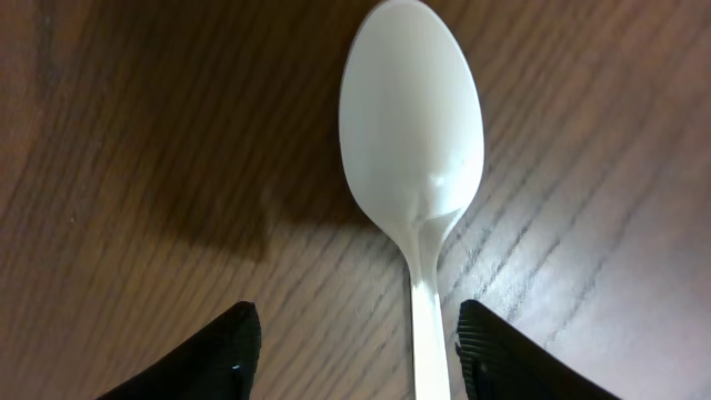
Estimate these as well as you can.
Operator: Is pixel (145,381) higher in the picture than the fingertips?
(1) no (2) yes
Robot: 1
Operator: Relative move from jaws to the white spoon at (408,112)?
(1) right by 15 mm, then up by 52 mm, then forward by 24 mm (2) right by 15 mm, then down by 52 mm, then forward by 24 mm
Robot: 1
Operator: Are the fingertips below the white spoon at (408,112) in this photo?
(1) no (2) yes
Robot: 2
